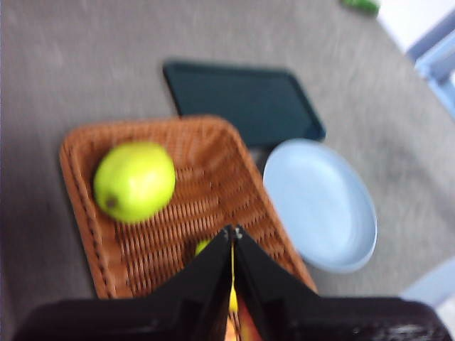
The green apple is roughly 7 centimeters across.
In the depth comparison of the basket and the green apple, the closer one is the green apple.
